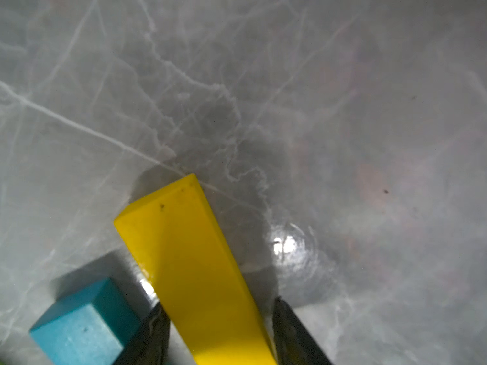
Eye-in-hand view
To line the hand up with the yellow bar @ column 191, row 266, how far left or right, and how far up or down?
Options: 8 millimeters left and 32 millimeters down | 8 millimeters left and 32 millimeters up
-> 8 millimeters left and 32 millimeters up
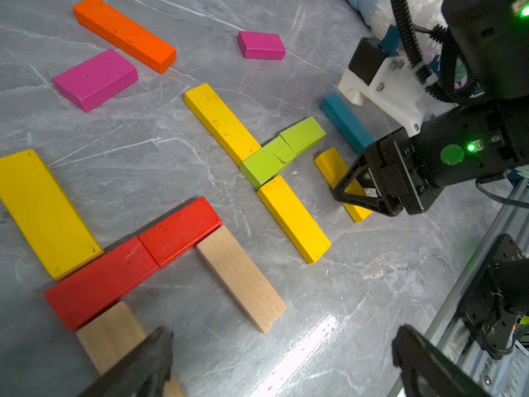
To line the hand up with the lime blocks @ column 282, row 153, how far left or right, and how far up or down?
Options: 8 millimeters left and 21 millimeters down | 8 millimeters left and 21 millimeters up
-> 8 millimeters left and 21 millimeters up
